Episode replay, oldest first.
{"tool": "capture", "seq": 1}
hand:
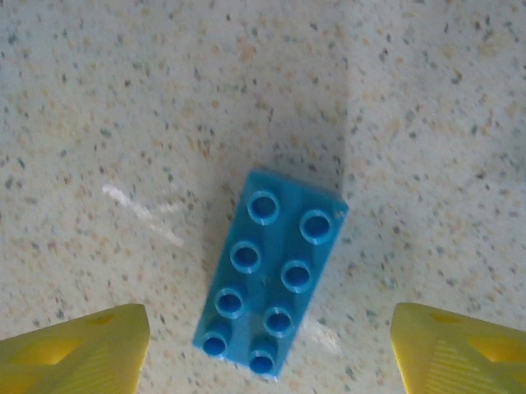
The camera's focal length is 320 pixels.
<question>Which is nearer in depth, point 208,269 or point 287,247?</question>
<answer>Going with point 287,247.</answer>
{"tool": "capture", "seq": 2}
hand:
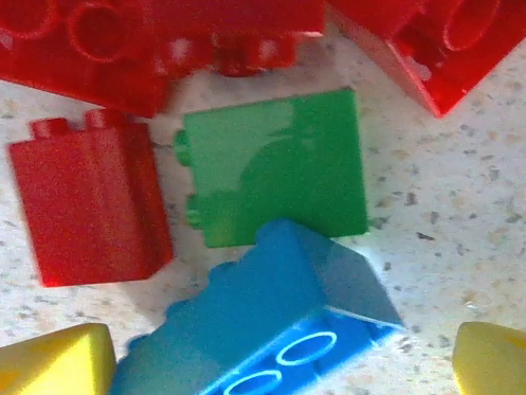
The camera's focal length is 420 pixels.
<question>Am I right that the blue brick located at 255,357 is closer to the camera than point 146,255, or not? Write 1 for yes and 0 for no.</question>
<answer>1</answer>
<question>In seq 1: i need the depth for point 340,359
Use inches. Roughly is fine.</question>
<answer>The depth is 5 inches.</answer>
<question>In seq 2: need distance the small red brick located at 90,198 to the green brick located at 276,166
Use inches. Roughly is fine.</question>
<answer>That's roughly 2 inches.</answer>
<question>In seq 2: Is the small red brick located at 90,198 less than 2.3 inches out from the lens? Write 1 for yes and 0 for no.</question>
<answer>0</answer>
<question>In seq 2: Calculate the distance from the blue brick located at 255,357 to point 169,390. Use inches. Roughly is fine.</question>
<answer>Roughly 1 inch.</answer>
